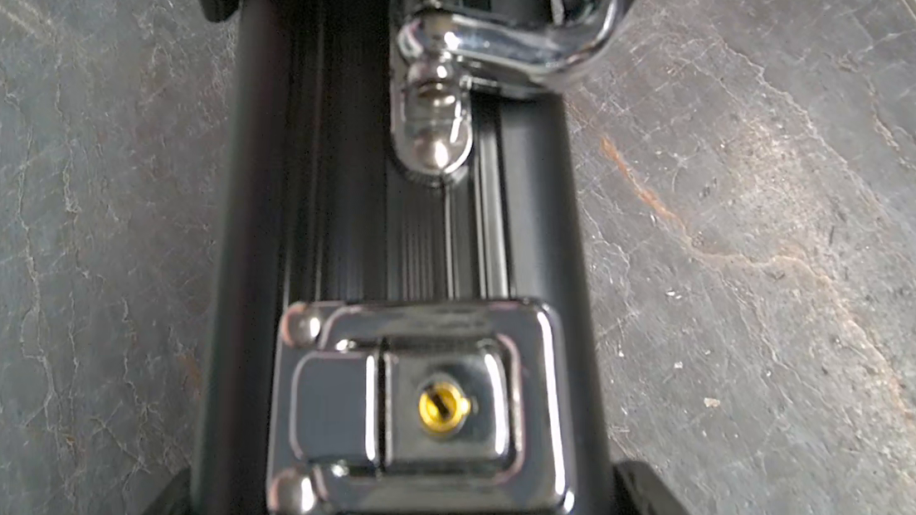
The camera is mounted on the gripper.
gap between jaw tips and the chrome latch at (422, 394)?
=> About 1.3 inches
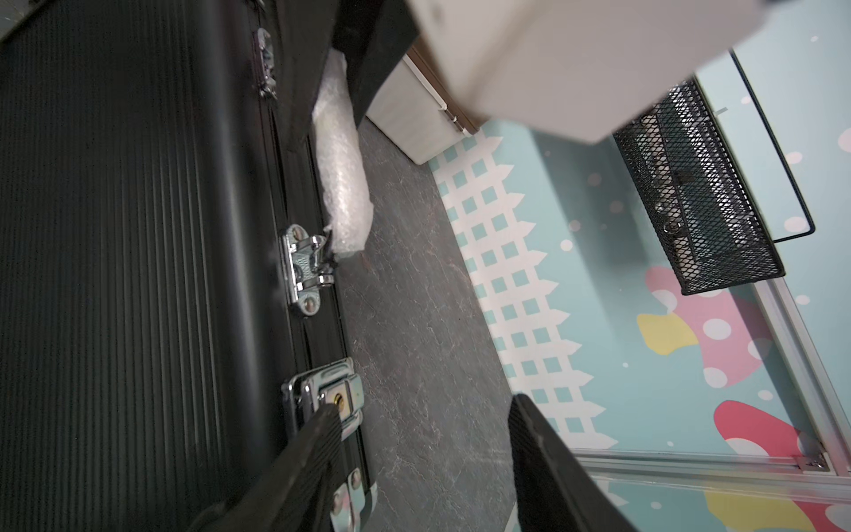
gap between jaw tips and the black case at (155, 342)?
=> About 3.7 inches
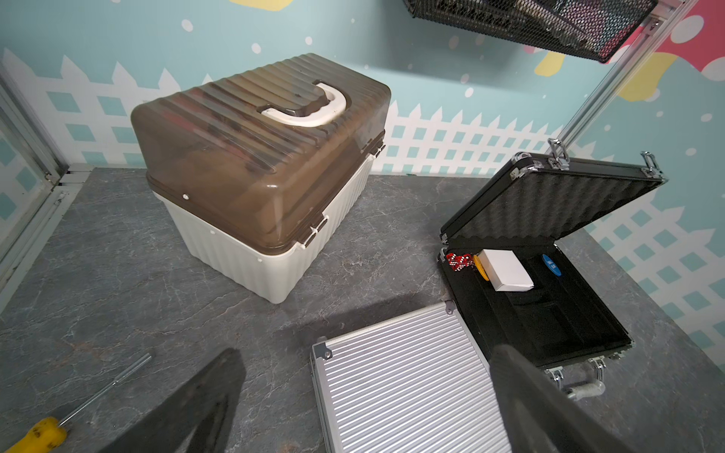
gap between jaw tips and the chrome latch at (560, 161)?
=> About 13.7 inches
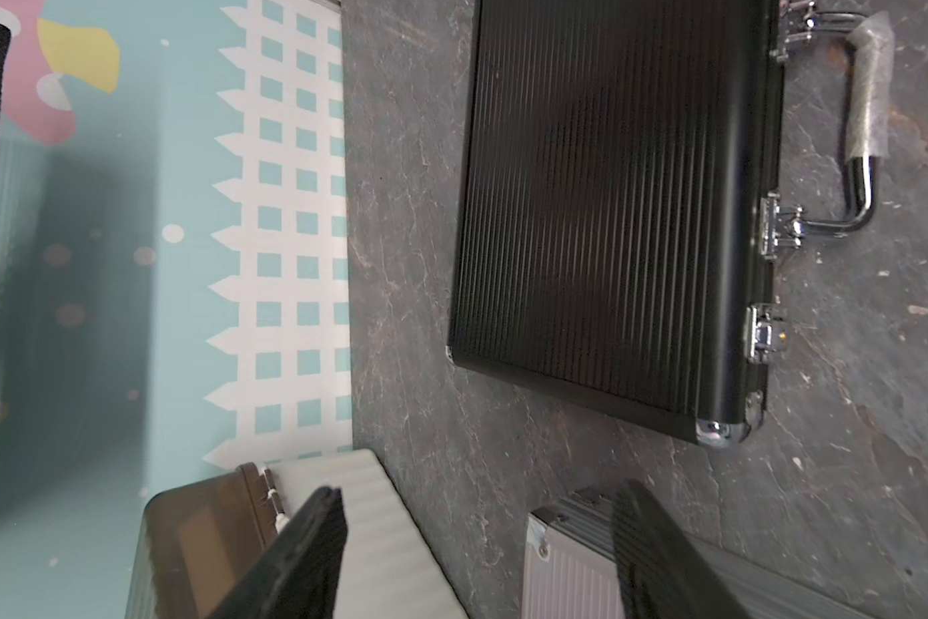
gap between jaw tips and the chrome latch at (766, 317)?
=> About 7.1 inches
